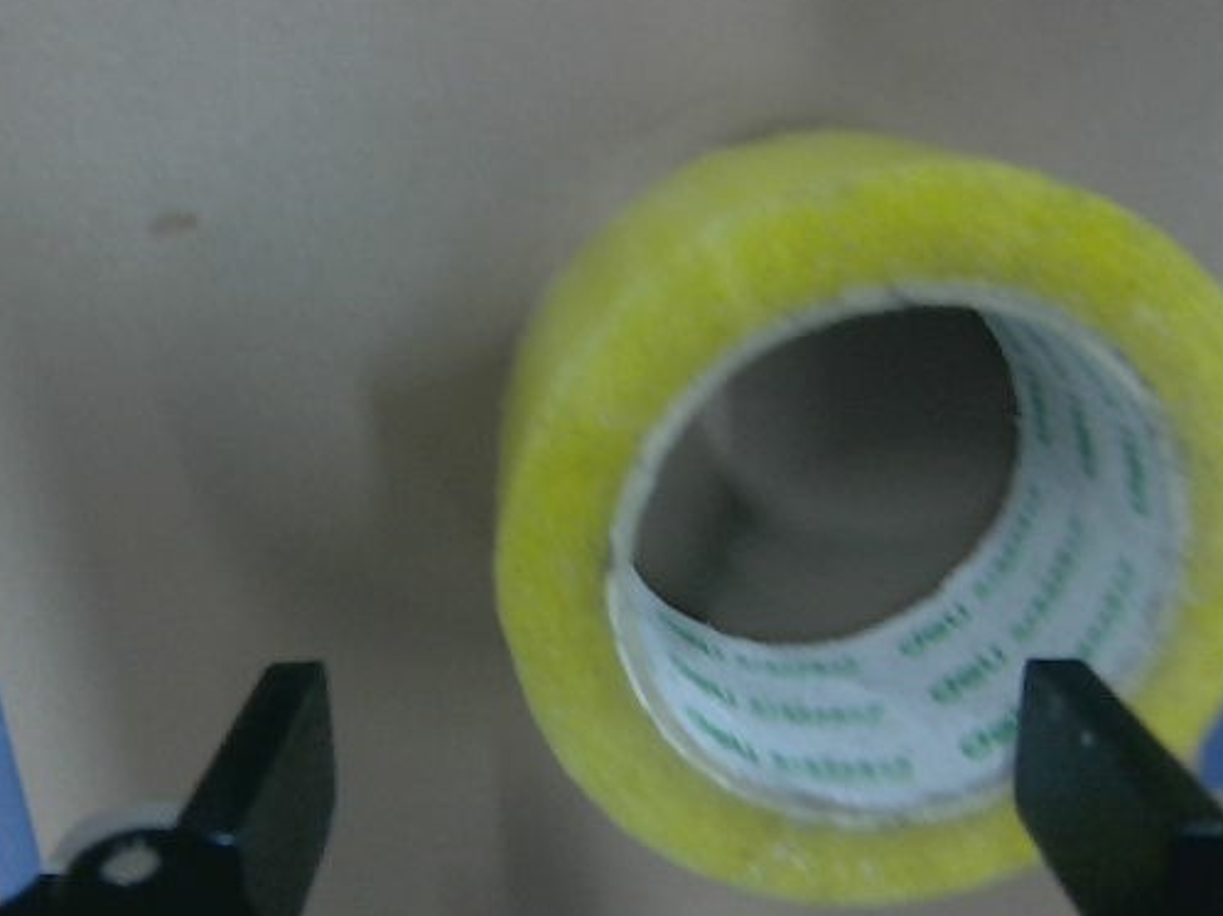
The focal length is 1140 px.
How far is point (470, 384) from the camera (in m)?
0.196
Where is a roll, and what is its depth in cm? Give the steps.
Pixel: (833, 764)
Opposite edges: (798, 901), (970, 159)
Span in pixels = sqrt((970 - 798)^2 + (901 - 159)^2) = 762 px
True span: about 11.1 cm
Depth = focal length * true span / span in pixels = 1140 * 11.1 / 762 = 16.6 cm
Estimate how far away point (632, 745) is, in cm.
16.3
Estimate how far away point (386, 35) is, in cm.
18.3
